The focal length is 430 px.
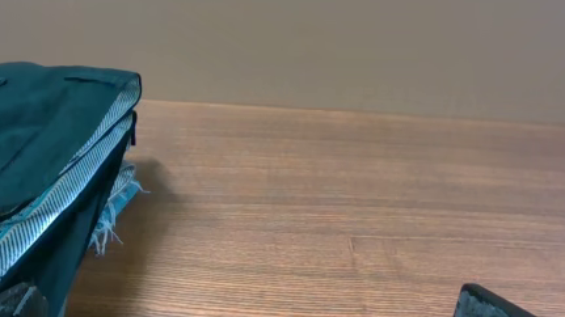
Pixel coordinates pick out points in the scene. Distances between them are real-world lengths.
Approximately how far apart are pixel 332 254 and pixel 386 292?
53 mm

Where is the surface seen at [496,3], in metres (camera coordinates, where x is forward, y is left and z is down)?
(0.546, -0.266, -0.194)

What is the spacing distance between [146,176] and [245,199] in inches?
4.36

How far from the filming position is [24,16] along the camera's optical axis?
54.6cm

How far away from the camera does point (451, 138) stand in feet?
1.886

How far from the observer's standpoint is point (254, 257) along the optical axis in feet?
1.153

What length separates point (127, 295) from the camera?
30.3 centimetres

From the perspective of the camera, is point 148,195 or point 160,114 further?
point 160,114

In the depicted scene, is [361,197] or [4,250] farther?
[361,197]

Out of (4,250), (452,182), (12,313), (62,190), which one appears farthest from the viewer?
(452,182)

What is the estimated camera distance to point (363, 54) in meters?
0.580

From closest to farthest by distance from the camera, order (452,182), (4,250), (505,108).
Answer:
(4,250)
(452,182)
(505,108)

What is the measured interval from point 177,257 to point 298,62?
0.340 m

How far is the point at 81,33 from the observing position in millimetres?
559

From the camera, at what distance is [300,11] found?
1.799ft

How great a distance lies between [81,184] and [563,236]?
0.423 m

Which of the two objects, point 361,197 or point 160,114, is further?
point 160,114

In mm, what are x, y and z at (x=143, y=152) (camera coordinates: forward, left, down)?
(481, 161, -7)

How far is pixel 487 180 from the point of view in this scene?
19.39 inches

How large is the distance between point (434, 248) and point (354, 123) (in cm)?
24.6

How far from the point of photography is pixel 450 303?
1.080 feet

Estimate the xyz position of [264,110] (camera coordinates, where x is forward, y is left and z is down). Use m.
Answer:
(0.604, 0.027, -0.068)

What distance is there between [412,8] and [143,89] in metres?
0.380
